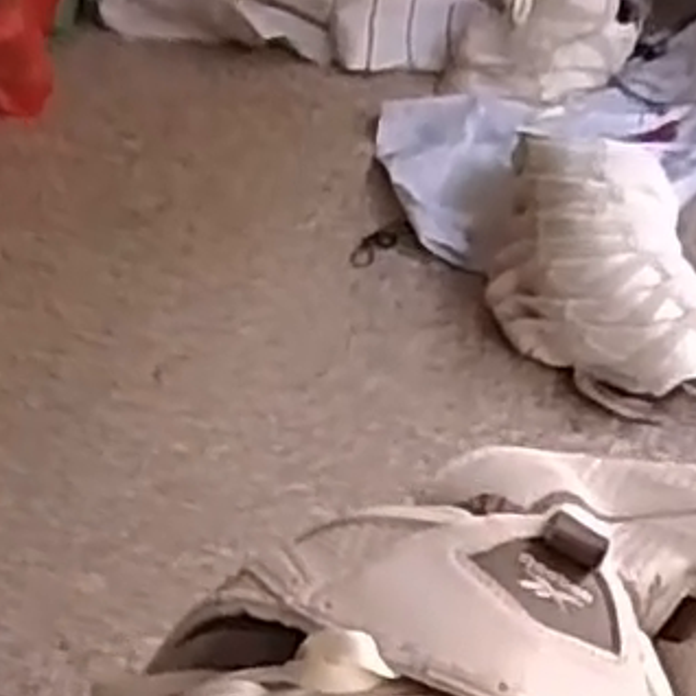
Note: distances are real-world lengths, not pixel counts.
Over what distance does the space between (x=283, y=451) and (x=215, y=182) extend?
1.597 feet

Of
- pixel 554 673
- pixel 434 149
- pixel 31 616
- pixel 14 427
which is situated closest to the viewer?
pixel 554 673

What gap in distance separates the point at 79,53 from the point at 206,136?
0.905ft

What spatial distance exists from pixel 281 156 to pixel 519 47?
13.03 inches

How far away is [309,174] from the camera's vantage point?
1625mm

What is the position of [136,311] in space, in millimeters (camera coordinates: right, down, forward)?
(-225, -39, 1400)

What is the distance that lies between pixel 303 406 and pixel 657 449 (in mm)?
330

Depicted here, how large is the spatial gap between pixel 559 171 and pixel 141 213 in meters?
0.48

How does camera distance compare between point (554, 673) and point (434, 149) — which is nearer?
point (554, 673)

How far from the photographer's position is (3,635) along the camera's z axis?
3.425ft

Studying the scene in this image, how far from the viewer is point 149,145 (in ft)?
5.47

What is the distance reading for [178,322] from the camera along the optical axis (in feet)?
4.55

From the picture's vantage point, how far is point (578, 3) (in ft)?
5.61

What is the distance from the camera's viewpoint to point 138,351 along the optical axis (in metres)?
1.35

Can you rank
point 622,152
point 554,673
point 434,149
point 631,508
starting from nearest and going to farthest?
point 554,673
point 631,508
point 622,152
point 434,149

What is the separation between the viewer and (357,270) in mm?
1468

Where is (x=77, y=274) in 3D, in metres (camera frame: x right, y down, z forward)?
(-0.297, -0.081, 1.444)

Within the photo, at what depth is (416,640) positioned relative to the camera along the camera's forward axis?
1.084ft

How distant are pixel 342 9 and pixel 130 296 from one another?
0.61 m

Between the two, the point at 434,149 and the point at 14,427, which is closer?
the point at 14,427

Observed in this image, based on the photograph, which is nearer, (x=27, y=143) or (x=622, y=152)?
(x=622, y=152)

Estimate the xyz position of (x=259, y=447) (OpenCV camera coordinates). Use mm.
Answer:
(-83, 93, 1235)

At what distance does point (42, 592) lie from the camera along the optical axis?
109.2 centimetres
